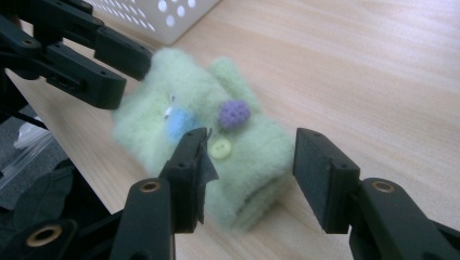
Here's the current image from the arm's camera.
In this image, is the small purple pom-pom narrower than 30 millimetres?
Yes.
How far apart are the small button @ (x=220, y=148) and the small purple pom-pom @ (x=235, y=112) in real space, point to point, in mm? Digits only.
21
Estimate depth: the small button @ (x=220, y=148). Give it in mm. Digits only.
120
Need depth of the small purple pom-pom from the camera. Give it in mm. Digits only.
124
